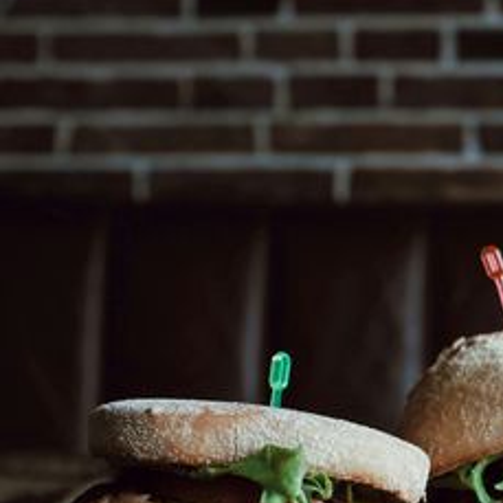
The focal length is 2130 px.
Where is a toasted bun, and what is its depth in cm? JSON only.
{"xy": [255, 433], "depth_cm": 57.0}
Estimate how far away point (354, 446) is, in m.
0.580
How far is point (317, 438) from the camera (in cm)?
57.4
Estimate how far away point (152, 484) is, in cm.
59.1
